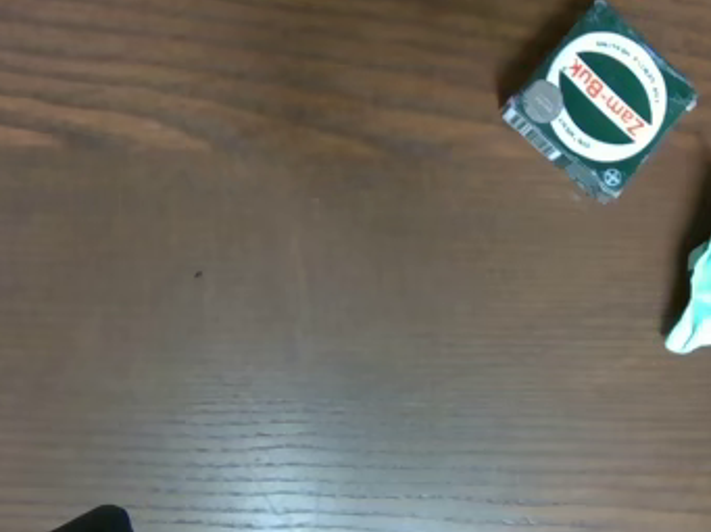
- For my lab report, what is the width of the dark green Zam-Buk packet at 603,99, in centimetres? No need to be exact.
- About 6cm, judging by the image.
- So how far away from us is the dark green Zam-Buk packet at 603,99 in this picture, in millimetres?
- 297mm.
